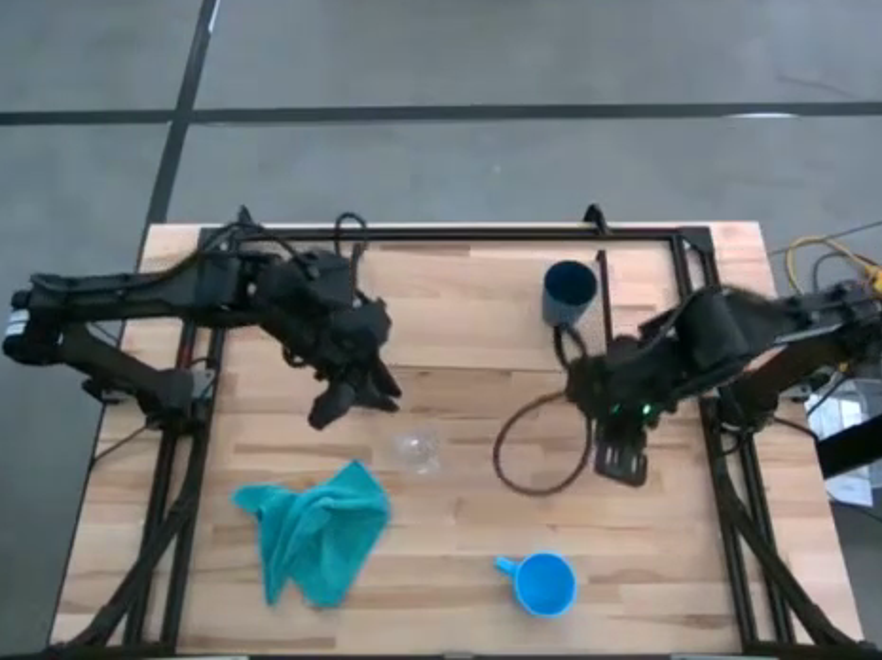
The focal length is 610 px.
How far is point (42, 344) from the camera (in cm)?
65.5
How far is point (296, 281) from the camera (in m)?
0.601
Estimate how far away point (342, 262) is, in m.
0.626
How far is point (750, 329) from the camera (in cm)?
54.2
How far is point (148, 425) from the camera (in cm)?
92.9
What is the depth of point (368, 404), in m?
0.720
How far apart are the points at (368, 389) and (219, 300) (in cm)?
19.4
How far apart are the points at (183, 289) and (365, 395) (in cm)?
23.2
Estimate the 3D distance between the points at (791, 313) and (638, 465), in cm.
21.4
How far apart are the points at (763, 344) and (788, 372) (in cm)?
30.3
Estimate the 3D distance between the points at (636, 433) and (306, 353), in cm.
38.0
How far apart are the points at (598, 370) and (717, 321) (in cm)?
11.3
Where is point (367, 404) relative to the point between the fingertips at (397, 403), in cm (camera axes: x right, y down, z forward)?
-3.4, -0.1, -2.5
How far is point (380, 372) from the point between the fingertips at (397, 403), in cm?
4.4
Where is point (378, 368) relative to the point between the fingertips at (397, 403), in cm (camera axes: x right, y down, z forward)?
-2.2, -4.3, -1.1
